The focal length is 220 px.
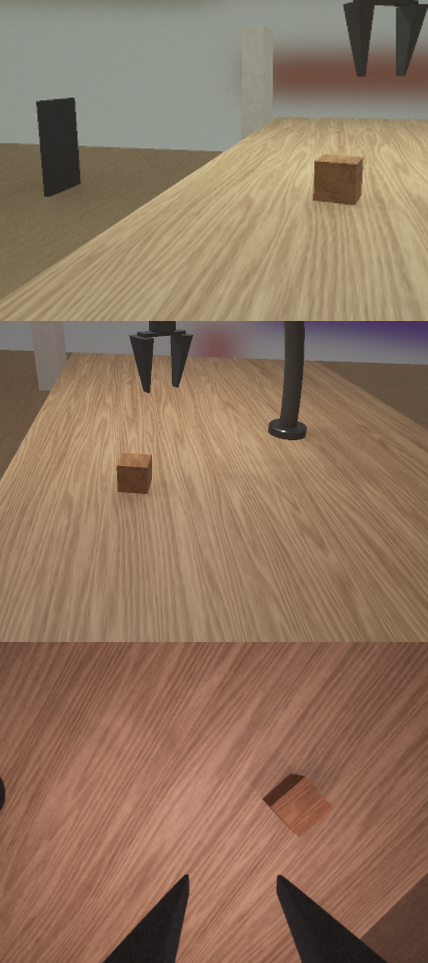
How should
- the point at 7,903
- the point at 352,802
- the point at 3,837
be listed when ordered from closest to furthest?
the point at 352,802 < the point at 3,837 < the point at 7,903

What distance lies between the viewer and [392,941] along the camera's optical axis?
1198 mm

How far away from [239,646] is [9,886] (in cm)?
46.1

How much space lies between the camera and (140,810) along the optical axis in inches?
11.62

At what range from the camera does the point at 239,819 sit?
294 mm

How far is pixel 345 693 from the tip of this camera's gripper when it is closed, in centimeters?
26.2

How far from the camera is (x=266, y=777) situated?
28.3 centimetres

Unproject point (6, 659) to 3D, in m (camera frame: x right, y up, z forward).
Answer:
(-0.252, 0.173, 0.262)

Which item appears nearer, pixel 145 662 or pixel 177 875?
pixel 145 662

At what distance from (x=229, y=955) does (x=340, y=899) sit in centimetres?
18.9

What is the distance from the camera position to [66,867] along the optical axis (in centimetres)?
31.4

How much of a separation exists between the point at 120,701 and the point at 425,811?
420 millimetres

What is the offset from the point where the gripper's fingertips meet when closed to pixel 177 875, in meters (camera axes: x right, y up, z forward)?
(-0.066, -0.049, 0.162)

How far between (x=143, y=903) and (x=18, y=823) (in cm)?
20.8

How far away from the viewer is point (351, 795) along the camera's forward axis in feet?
0.93

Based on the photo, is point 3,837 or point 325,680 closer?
point 325,680

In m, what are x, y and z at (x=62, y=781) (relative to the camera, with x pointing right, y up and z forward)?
(-0.203, 0.027, 0.290)

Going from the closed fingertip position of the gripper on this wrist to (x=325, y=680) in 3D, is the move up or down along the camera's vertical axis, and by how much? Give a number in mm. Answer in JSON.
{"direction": "up", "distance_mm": 202}

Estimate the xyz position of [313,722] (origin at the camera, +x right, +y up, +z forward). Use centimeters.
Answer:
(12.3, 9.9, 26.8)

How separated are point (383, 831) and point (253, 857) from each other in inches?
7.09

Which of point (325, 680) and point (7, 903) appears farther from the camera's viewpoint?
point (7, 903)

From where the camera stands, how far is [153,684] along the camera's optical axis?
0.26 m

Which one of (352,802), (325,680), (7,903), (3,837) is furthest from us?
(7,903)

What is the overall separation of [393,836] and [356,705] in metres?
0.18

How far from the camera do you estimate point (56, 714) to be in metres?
0.27

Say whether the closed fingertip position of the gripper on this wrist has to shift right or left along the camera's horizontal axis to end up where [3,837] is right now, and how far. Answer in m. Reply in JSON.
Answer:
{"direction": "left", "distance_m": 0.313}

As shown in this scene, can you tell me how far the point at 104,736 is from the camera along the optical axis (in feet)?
0.91
